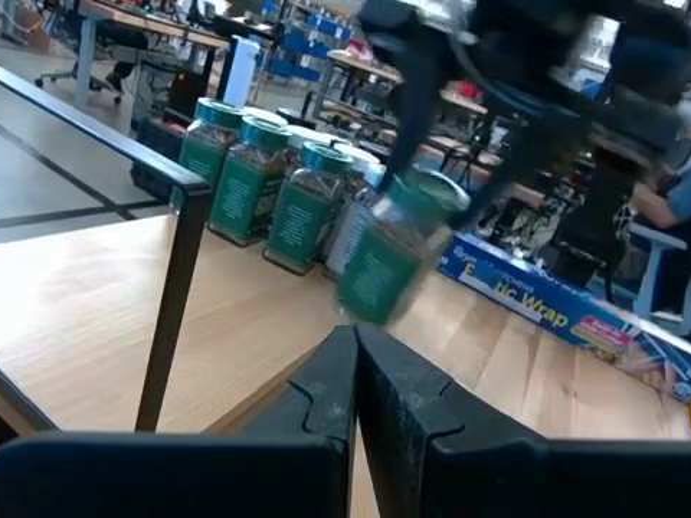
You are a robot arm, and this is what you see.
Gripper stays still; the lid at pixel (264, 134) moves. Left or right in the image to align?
right

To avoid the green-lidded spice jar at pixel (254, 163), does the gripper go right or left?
right

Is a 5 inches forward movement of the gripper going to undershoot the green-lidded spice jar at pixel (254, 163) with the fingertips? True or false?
true

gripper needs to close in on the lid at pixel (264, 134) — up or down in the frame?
up

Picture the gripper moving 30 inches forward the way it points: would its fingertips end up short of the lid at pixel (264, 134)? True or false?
false

